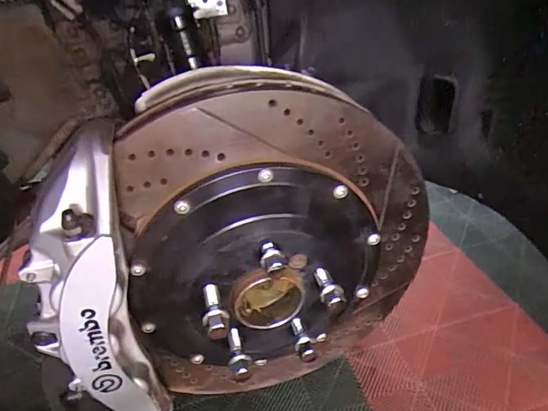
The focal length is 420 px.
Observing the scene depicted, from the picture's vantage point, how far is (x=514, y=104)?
23.83 inches

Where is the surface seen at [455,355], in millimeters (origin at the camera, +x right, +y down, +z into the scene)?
(675, 555, 1530)

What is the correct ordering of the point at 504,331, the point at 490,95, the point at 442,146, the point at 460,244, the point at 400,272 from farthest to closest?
the point at 460,244
the point at 504,331
the point at 442,146
the point at 490,95
the point at 400,272

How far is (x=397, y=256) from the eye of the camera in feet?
1.50

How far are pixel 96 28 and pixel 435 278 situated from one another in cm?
163.2

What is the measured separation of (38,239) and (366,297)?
325mm

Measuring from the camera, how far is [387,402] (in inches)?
54.90

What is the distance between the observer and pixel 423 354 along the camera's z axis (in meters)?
1.53

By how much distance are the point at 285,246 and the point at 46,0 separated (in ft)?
1.51

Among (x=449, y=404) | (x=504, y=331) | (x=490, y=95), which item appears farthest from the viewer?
(x=504, y=331)

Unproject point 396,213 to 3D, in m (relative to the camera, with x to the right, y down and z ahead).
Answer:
(0.125, 0.008, 0.422)

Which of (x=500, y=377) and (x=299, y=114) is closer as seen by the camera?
(x=299, y=114)

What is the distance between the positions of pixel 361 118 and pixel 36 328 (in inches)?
12.78

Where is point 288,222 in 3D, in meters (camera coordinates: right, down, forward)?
(0.013, 0.015, 0.359)

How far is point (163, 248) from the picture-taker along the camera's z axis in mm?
361

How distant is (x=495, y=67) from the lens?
0.58 m

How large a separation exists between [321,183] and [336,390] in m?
1.23

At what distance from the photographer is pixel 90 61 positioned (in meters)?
0.59

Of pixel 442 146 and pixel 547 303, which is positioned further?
pixel 547 303

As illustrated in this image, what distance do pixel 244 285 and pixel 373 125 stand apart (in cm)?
18.2

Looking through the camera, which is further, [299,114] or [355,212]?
[355,212]

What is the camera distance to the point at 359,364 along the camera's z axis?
4.907 feet

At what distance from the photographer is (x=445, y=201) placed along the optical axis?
2148mm
